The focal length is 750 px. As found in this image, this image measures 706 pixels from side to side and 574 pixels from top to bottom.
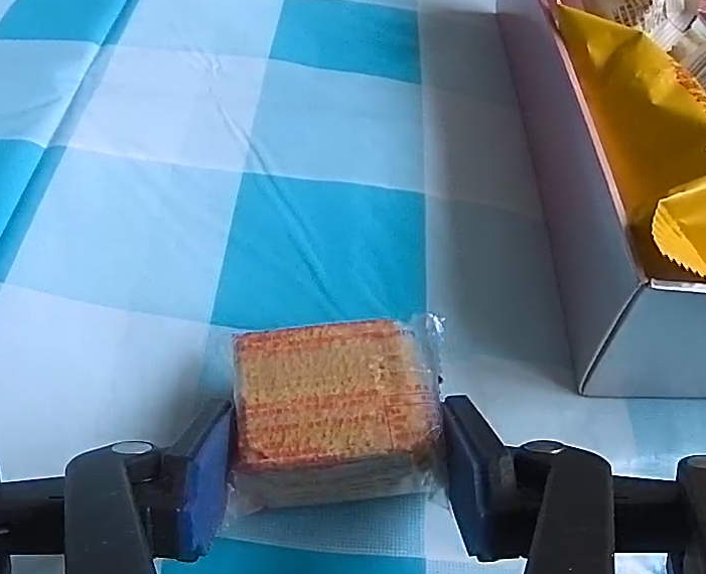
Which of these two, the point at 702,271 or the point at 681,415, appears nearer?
the point at 702,271

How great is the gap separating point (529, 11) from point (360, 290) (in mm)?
125

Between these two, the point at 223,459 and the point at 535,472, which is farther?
the point at 223,459

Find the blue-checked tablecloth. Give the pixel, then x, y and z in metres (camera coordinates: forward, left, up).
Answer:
(141, 102), at (0.236, 0.070, 0.060)

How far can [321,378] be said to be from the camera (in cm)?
14.7

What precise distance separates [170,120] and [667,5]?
176 millimetres

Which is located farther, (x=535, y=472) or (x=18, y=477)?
(x=18, y=477)

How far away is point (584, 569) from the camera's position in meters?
0.073

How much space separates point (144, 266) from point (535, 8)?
0.510ft

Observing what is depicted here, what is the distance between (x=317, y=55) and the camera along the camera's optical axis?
26.4 cm

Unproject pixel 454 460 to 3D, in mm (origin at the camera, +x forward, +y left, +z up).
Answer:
(129, -18, -31)

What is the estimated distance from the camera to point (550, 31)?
222 mm

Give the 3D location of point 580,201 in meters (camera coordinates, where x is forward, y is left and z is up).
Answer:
(0.194, -0.061, 0.022)

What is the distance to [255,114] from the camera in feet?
0.785

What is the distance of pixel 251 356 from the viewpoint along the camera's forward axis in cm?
15.0

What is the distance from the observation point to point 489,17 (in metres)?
0.304

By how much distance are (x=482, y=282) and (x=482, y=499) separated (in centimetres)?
10.8

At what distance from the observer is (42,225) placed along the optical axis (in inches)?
7.80
